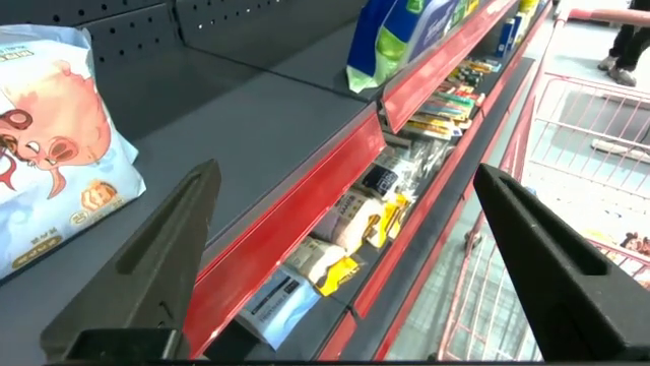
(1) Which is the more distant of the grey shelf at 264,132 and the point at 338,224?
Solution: point at 338,224
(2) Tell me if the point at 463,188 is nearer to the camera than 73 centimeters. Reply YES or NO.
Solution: NO
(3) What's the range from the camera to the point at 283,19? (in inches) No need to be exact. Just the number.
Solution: 22
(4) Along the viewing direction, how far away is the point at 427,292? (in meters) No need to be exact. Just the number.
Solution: 1.15
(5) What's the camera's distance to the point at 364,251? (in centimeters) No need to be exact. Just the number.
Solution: 69
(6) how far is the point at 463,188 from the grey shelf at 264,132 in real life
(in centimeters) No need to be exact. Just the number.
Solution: 122
